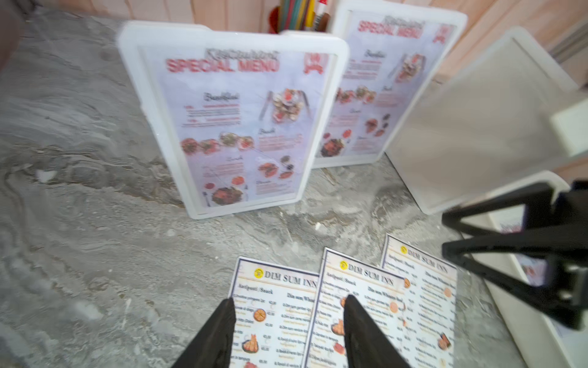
Is the empty holder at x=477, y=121 further left than the gripper is? (Y/N) N
What's the along-axis gap between the gripper tips and the empty holder? 244 millimetres
